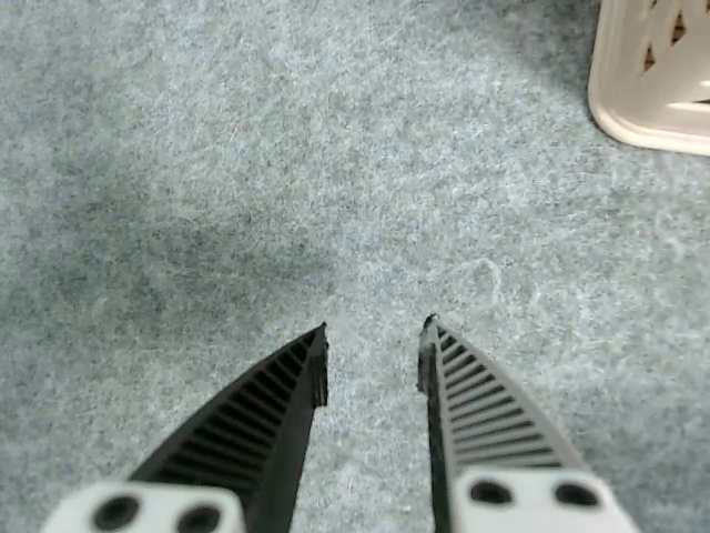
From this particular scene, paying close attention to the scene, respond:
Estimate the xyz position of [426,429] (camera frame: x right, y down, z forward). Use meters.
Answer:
(0.023, 0.053, 0.163)

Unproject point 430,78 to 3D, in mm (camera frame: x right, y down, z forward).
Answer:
(26, -63, 171)

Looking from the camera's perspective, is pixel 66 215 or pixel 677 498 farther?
pixel 66 215

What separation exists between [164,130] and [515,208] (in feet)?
0.414

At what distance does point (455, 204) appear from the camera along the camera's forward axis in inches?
6.63

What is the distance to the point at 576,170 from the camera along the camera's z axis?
16.4 centimetres

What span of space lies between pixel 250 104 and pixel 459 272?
0.094 meters

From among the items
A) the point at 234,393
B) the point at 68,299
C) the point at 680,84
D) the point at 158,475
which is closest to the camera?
the point at 158,475

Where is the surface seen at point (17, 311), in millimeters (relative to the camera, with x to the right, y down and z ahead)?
(-124, 17, 185)

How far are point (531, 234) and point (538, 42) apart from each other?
2.52 inches

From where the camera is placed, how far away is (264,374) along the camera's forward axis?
11.1 centimetres

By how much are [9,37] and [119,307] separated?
0.373 ft

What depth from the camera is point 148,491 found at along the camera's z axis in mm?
74

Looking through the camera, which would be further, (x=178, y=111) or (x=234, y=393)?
(x=178, y=111)

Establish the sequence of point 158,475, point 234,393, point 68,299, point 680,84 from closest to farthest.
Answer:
point 158,475
point 234,393
point 680,84
point 68,299

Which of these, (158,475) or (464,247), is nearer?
(158,475)

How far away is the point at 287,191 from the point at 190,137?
41 millimetres

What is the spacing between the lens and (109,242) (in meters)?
0.182

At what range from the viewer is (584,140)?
0.165m

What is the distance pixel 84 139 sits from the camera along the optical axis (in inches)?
7.29

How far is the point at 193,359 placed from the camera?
6.94 inches

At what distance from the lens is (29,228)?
0.186 m

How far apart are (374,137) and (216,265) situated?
71 millimetres
